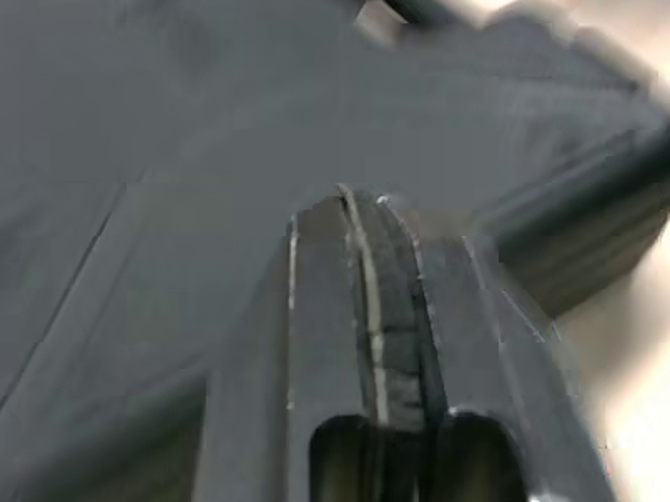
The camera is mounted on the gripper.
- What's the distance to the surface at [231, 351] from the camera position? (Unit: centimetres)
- 6.4 centimetres.
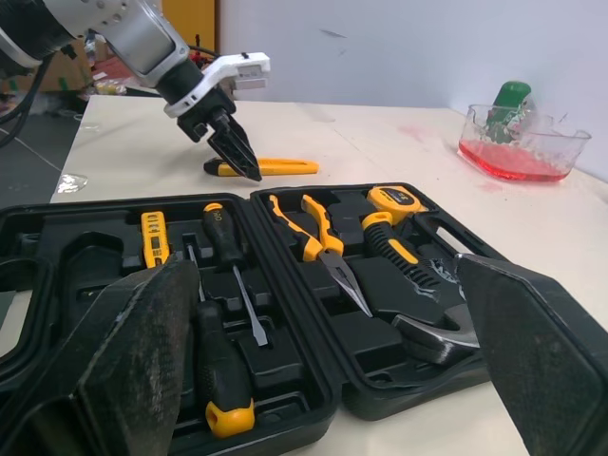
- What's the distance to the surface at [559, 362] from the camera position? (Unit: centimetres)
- 6.1 centimetres.
